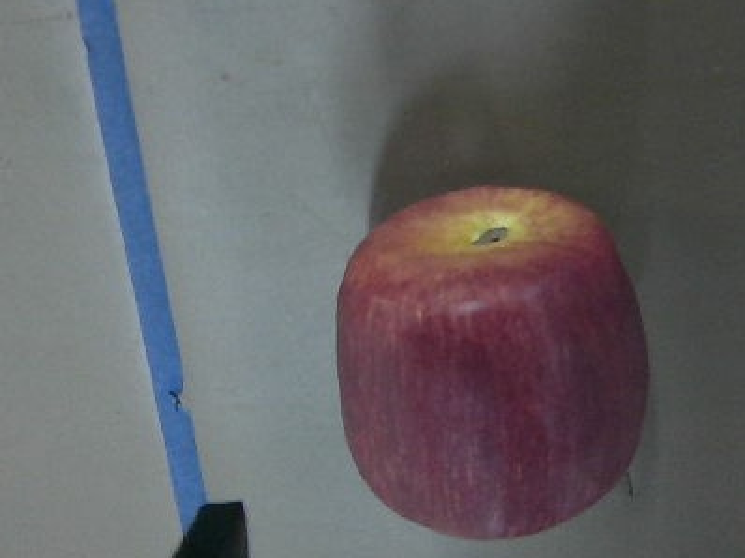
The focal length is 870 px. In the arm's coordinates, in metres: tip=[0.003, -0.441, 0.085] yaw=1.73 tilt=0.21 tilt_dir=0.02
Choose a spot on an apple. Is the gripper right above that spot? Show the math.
Apple: at (495, 343)
Where the gripper would land: (501, 439)
Gap right in the image ≈ -0.001 m
Gap up in the image ≈ 0.020 m
Image right, in the arm's axes = (cos(yaw), sin(yaw)) = (cos(1.73), sin(1.73)) = (-0.159, 0.987)
Image up, in the arm's axes = (-sin(yaw), cos(yaw)) = (-0.987, -0.159)
Move = gap right * image right + gap up * image up = -0.001 * (-0.159, 0.987) + 0.020 * (-0.987, -0.159) = (-0.020, -0.004) m
Target = tip + move = (0.003, -0.441) + (-0.020, -0.004) = (-0.017, -0.445) m
Distance to move = sqrt((-0.020)^2 + (-0.004)^2) = 0.02040 m
Lined up (within 0.02 m)? 0.02040 >= 0.02, so no
